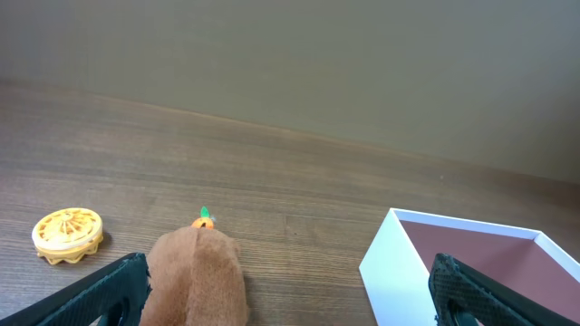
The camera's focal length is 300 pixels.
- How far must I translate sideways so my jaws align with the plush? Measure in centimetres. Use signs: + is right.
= -5.8
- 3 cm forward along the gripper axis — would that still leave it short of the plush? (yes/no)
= Yes
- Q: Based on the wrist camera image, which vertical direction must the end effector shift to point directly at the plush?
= down
